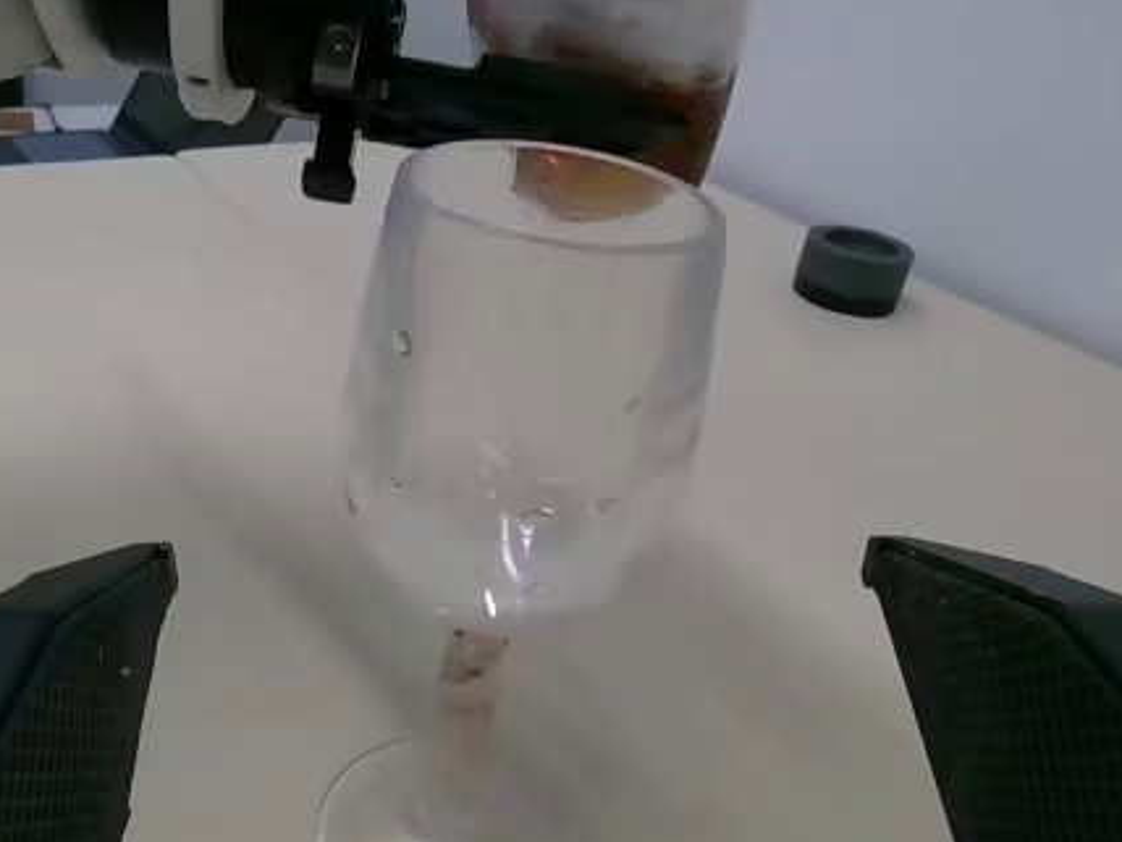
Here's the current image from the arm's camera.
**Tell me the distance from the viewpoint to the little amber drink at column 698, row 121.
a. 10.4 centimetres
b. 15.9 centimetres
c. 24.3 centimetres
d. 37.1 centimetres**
c

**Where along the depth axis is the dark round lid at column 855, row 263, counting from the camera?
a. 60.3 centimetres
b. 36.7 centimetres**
a

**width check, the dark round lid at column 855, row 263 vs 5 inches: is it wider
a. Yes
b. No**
b

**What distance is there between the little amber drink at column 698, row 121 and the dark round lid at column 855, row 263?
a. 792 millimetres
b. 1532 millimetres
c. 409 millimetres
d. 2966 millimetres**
c

